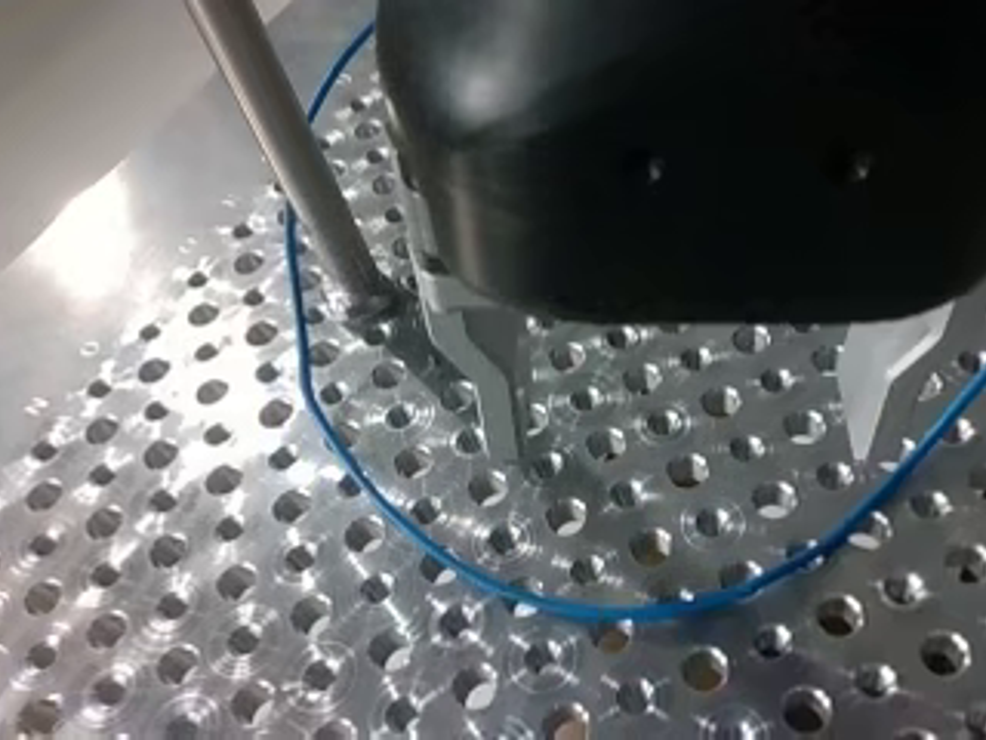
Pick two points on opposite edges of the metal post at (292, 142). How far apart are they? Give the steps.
Actual span ≈ 1.1 cm
Opposite edges: (265, 156), (312, 133)
Apparent span = √((312 - 265)² + (156 - 133)²) = 52 px
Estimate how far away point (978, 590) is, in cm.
18.3
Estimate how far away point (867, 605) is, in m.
0.183
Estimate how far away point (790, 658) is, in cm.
17.9
